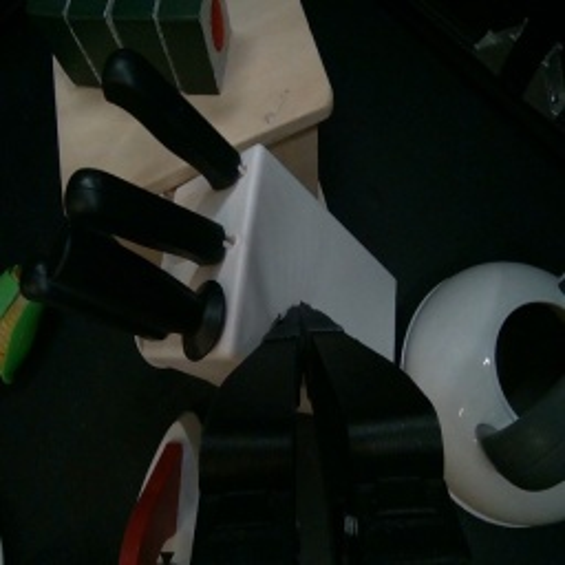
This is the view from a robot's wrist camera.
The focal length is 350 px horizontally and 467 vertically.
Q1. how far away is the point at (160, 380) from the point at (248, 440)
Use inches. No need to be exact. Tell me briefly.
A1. The distance is about 9 inches.

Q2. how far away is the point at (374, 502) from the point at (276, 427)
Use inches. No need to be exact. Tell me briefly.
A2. The distance is about 1 inch.

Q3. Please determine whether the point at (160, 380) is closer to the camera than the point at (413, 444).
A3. no

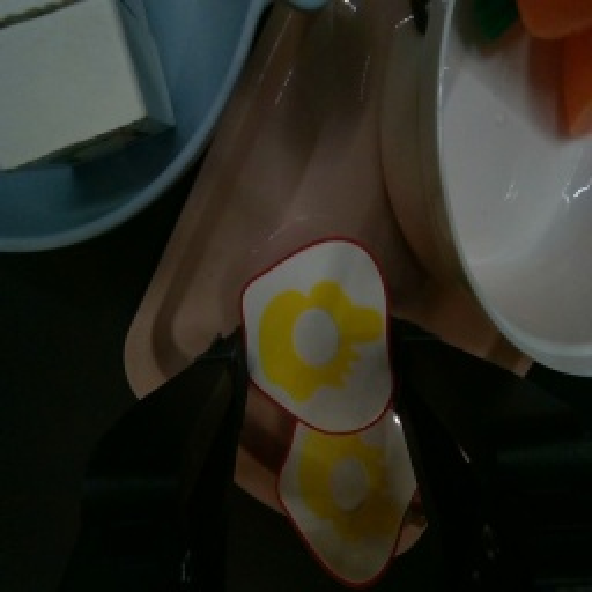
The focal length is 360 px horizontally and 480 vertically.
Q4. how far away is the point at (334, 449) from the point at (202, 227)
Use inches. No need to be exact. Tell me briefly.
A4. The distance is about 3 inches.

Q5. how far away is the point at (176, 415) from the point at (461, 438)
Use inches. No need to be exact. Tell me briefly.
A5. The distance is about 3 inches.

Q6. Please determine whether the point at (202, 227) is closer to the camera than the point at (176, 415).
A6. no

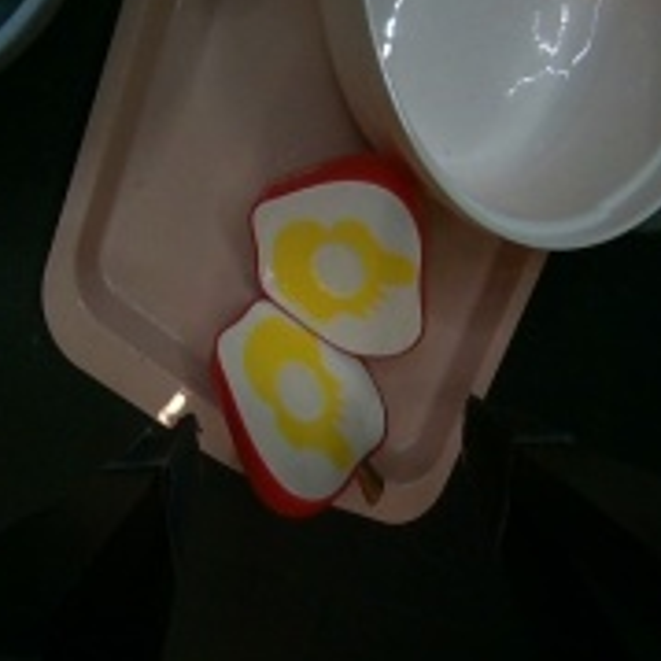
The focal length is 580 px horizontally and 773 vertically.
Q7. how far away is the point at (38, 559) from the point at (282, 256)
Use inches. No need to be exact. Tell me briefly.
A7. The distance is about 4 inches.

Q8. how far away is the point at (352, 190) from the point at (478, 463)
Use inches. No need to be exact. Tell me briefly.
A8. The distance is about 3 inches.

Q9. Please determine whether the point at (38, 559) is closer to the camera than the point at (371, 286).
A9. yes

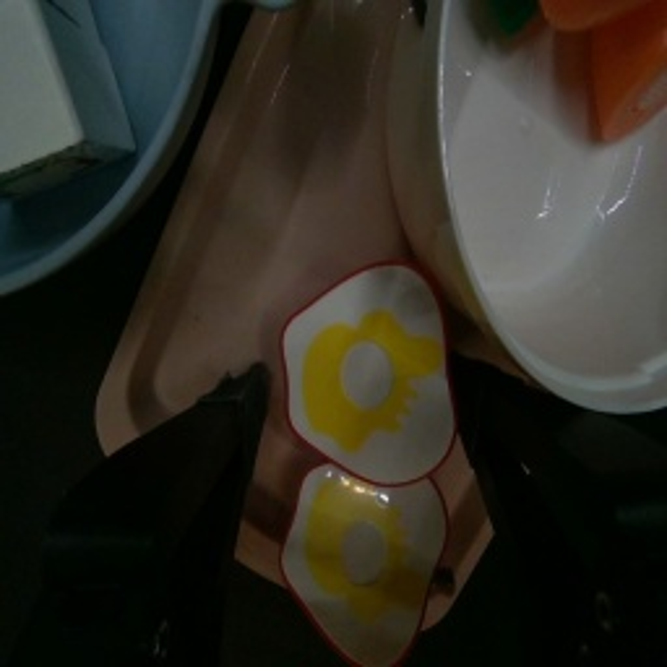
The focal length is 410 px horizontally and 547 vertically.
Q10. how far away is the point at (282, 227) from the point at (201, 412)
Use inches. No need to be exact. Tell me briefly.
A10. The distance is about 2 inches.

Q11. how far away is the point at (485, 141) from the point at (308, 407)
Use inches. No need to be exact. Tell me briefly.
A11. The distance is about 4 inches.

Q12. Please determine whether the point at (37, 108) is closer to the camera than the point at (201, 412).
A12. yes

